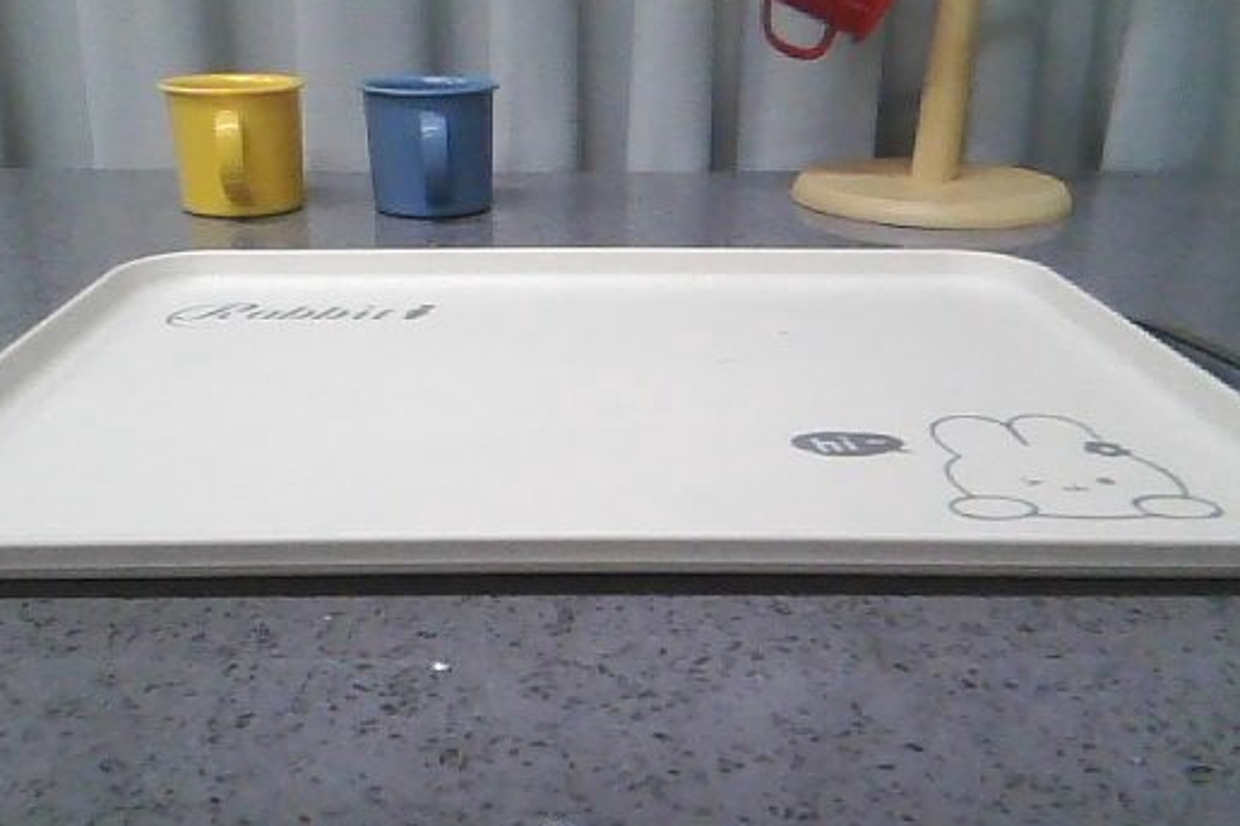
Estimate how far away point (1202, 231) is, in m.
0.858
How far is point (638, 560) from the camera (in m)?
0.265
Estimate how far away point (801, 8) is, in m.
0.625
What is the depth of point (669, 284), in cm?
50.2
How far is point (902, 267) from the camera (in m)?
0.503
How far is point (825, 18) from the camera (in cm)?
62.7
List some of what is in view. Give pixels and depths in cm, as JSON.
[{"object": "wooden mug tree stand", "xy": [938, 190], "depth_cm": 66.3}, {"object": "yellow mug", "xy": [236, 138], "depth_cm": 60.5}, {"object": "blue mug", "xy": [431, 135], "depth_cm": 60.4}, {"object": "cream rabbit serving tray", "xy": [1147, 452], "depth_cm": 34.3}]
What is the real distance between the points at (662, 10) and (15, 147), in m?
0.460
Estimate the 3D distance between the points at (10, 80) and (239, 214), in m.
0.310
